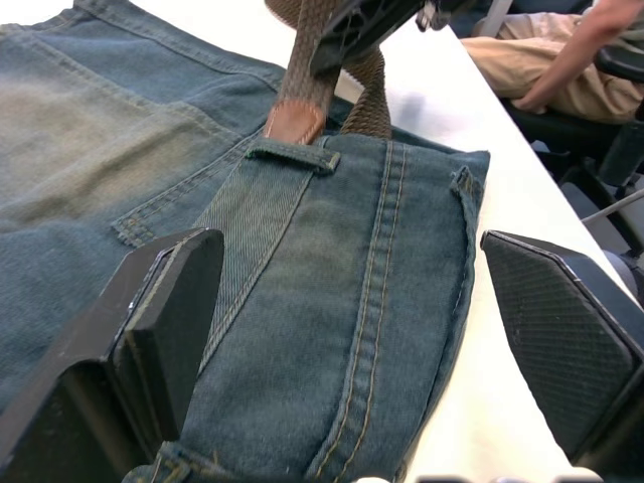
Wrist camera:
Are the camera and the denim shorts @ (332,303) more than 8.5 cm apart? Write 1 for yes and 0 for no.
1
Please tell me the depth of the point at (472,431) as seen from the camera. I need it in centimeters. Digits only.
15.7
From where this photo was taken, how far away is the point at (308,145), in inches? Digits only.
9.3
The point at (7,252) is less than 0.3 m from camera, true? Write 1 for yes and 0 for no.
1
